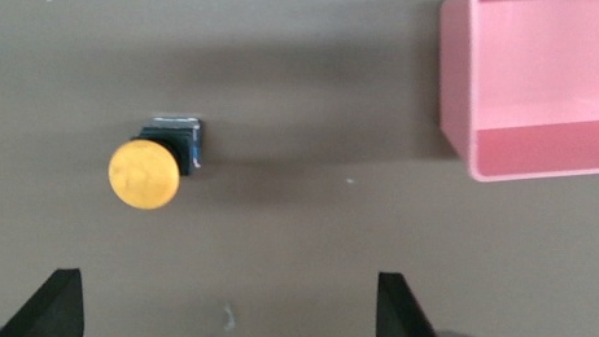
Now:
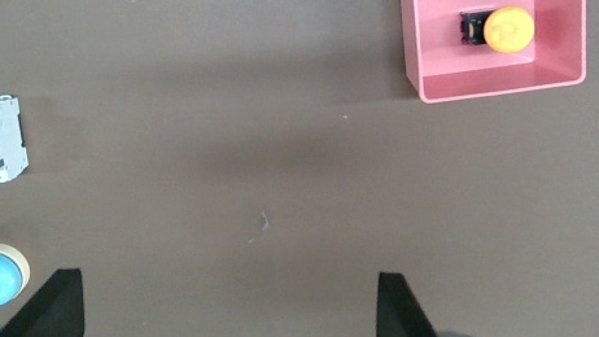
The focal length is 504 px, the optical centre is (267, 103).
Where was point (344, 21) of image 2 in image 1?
[356, 45]
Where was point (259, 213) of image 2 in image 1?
[222, 306]
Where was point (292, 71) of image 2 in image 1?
[277, 114]
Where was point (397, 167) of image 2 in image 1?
[418, 254]
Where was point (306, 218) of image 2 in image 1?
[287, 316]
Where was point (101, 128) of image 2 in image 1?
[0, 180]
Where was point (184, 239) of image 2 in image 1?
[115, 336]
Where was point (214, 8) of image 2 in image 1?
[167, 16]
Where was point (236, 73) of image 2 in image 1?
[196, 112]
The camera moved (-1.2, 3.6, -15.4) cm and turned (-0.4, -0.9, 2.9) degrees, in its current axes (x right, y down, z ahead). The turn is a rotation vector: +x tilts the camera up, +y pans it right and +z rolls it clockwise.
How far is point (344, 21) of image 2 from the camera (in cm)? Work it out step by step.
Match in image 1: (356, 45)
Lens distortion: small
Without the rotation = (356, 45) rotated by (0.4, 0.9, -2.9) degrees = (361, 37)
Disparity in x = 361 − 344 = 17 px
Pixels from centre = 361 − 267 = 94 px
Depth = (focal length × move right − pixels from centre × move ahead) ÷ disparity = (504 × (-1.2) − 94 × (-15.4)) ÷ 17 = (-604.8 − (-1447.6)) ÷ 17 = 842.8 ÷ 17 = 49.6 cm
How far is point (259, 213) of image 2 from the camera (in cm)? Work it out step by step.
Match in image 1: (222, 306)
Lens distortion: small
Without the rotation = (222, 306) rotated by (0.4, 0.9, -2.9) degrees = (240, 304)
Disparity in y = 304 − 213 = 91 px
Pixels from centre = 304 − 103 = 201 px
Depth = (focal length × move down − pixels from centre × move ahead) ÷ disparity = (504 × 3.6 − 201 × (-15.4)) ÷ 91 = (1814.4 − (-3095.4)) ÷ 91 = 4909.8 ÷ 91 = 54.0 cm
